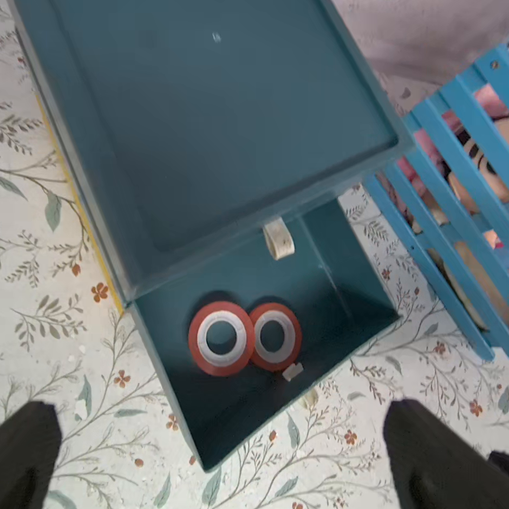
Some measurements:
(1) 7.9cm wide hole, the red tape roll at pixel [218, 312] pass or not
Yes or no?
Solution: yes
(2) How far back from the lens is the red tape roll at pixel [218, 312], in cm?
Solution: 33.7cm
